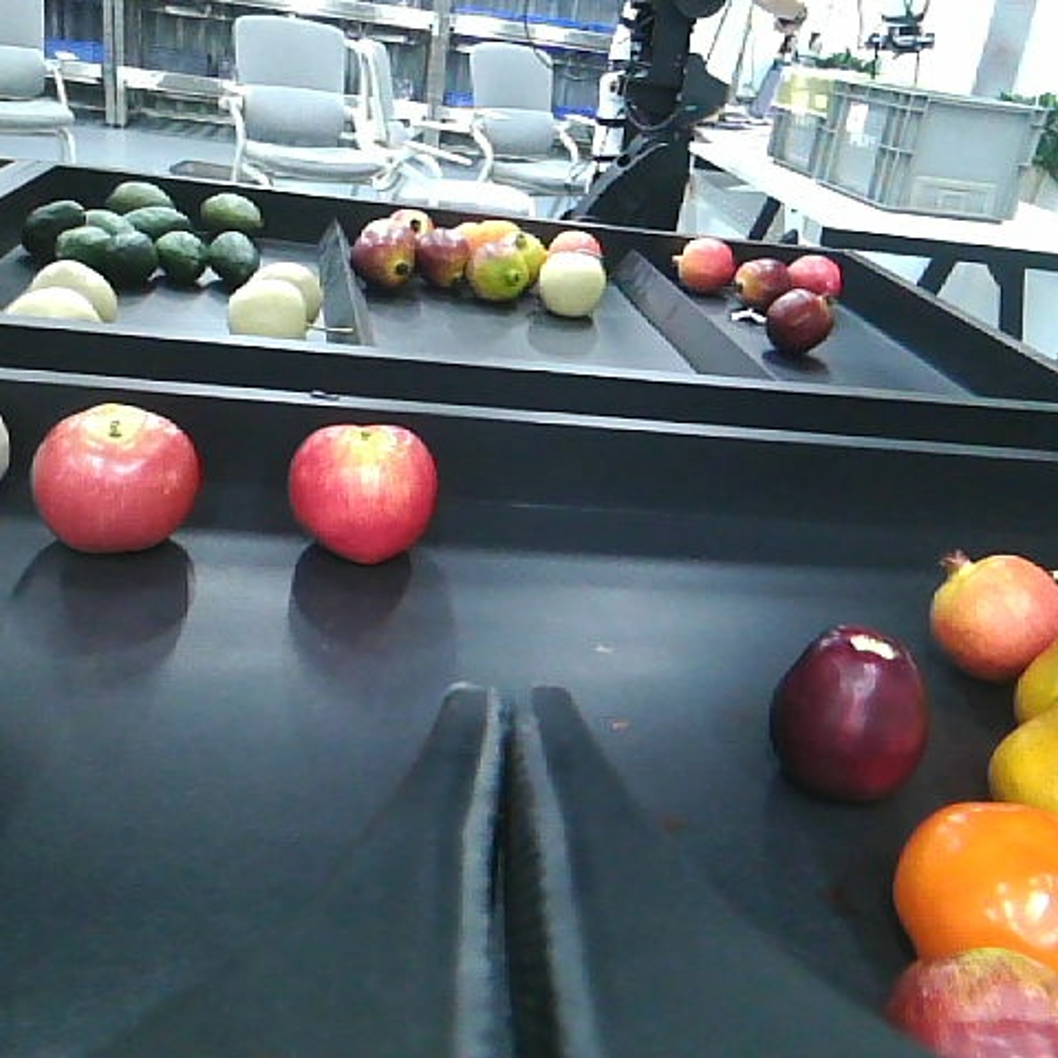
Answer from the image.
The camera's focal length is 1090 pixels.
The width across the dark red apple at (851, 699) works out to 7.5 centimetres.
